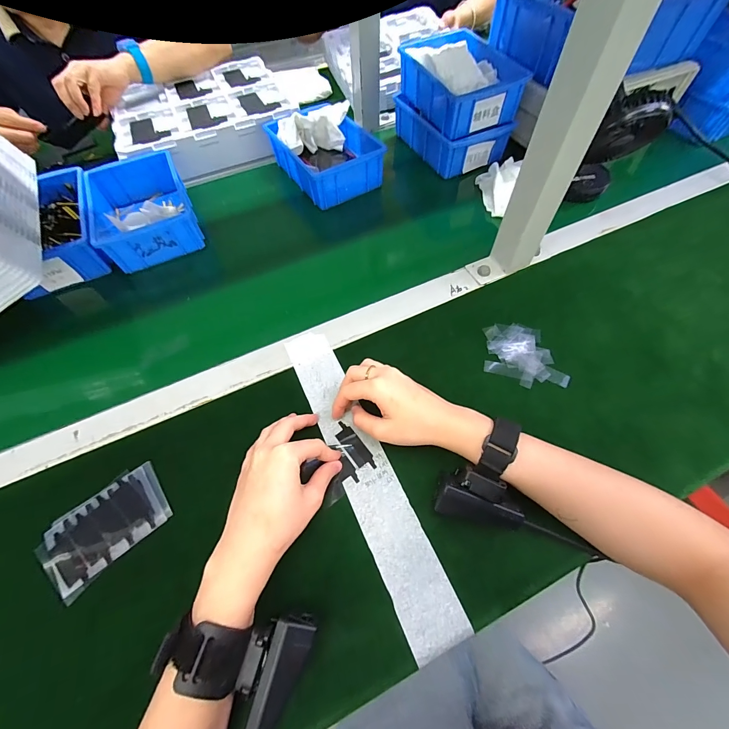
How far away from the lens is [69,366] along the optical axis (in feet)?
1.642

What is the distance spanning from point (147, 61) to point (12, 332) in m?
0.553

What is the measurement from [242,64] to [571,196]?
73.2cm

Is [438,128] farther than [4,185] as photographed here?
Yes

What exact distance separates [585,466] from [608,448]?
2.78 inches

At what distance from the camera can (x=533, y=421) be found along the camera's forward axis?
343mm

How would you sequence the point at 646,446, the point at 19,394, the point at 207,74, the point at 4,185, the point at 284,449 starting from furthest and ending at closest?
the point at 207,74 → the point at 19,394 → the point at 4,185 → the point at 646,446 → the point at 284,449

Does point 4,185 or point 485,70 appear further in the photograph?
point 485,70

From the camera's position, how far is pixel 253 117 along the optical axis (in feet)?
1.904

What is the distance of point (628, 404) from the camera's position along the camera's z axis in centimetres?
35.4

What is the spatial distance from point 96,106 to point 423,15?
0.758m

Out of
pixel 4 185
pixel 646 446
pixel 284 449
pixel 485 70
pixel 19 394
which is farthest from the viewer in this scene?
pixel 485 70

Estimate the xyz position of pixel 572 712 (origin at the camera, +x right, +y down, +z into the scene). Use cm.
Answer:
(24.1, 40.3, 38.6)

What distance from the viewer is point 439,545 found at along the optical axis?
291 millimetres

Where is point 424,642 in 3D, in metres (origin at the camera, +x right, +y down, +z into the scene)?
(0.047, 0.216, 0.259)

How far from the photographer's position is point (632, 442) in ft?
1.091

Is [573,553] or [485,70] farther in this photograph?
[485,70]

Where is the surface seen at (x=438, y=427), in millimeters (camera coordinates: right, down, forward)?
(66, 56, 296)

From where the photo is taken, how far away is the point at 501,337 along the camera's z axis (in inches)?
15.73

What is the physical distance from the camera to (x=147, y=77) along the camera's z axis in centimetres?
63.4

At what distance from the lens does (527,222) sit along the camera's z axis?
15.15 inches

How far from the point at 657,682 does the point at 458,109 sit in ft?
4.005

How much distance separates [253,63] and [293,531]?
92.3 centimetres
